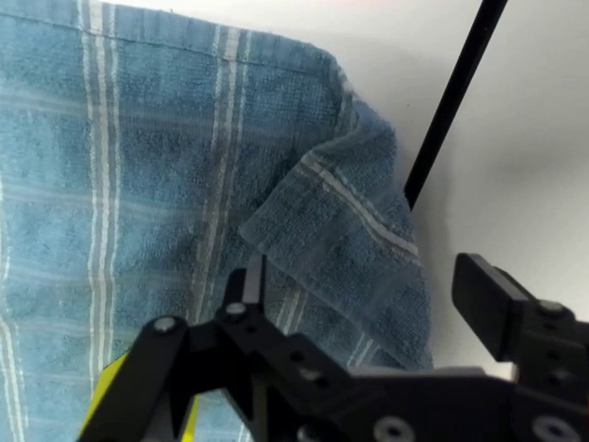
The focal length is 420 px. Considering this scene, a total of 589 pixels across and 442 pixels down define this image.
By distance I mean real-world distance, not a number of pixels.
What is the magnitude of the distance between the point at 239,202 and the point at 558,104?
0.167 metres

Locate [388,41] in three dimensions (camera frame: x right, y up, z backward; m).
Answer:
(0.042, 0.081, -0.192)

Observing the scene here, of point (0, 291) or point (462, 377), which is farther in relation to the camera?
point (0, 291)

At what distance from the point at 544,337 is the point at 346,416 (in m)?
0.055

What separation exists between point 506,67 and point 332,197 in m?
0.102

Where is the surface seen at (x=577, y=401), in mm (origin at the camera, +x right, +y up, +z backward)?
(52, -33, -80)

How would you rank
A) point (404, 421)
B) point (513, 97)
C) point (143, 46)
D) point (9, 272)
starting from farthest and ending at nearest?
point (9, 272) > point (513, 97) > point (143, 46) > point (404, 421)

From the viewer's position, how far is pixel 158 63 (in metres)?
0.192

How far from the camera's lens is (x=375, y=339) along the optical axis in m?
0.258

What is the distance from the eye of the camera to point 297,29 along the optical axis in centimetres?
18.8

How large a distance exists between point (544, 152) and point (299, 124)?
128 mm

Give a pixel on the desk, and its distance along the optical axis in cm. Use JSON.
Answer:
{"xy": [558, 185], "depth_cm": 23.4}

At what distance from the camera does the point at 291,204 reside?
0.752 ft

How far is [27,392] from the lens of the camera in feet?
1.002

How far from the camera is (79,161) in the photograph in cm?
21.2

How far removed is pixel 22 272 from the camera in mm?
244

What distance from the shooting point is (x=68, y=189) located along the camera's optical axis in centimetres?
21.9
